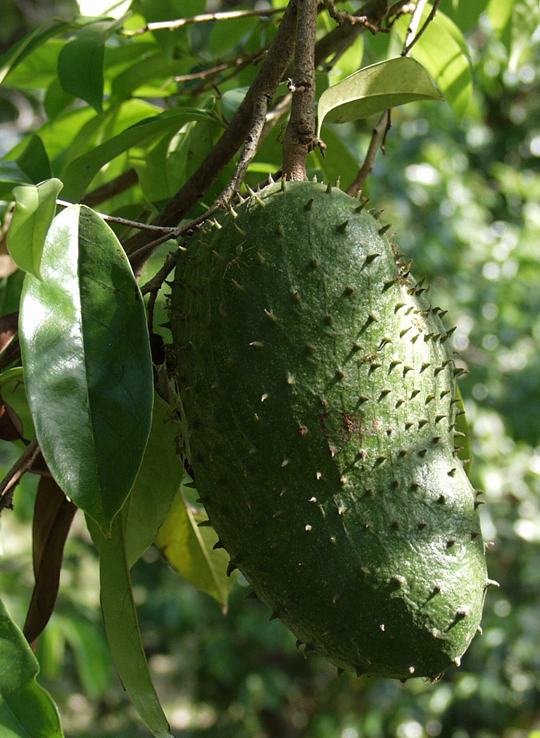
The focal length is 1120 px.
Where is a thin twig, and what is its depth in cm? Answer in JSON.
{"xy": [200, 19], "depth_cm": 63.1}
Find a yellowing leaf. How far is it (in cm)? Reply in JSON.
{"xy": [376, 90], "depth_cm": 51.3}
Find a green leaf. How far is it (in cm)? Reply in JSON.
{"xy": [88, 362], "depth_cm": 43.2}
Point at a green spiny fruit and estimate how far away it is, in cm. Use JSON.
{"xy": [329, 430], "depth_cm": 44.6}
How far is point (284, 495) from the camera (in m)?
0.445
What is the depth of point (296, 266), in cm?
46.0
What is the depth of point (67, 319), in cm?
43.7
